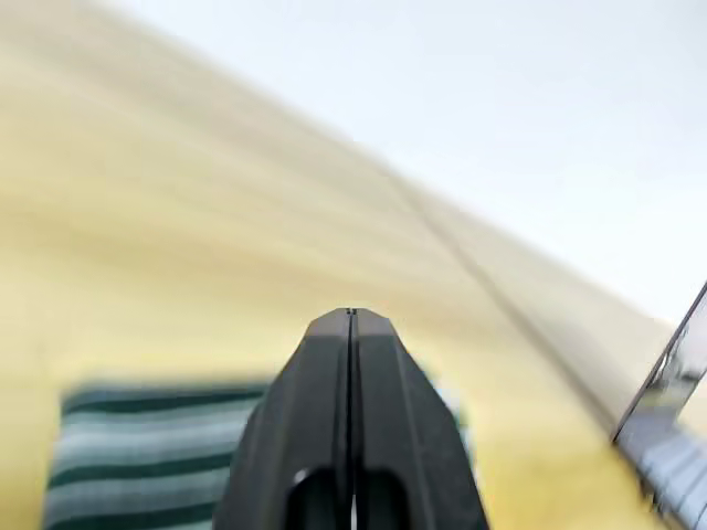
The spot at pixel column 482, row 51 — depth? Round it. The depth is 59 cm.
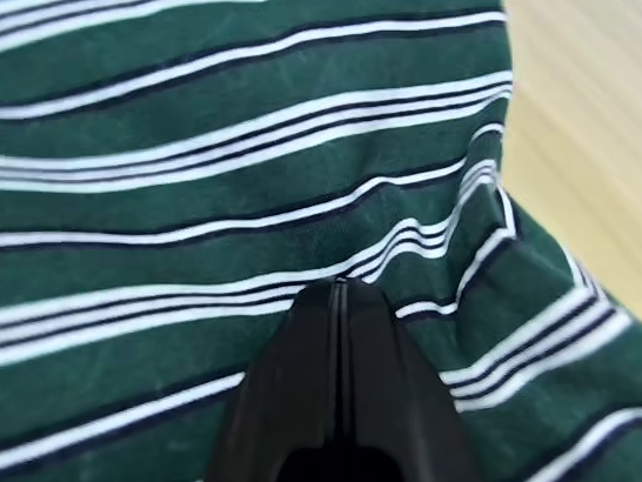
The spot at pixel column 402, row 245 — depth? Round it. The depth is 11 cm.
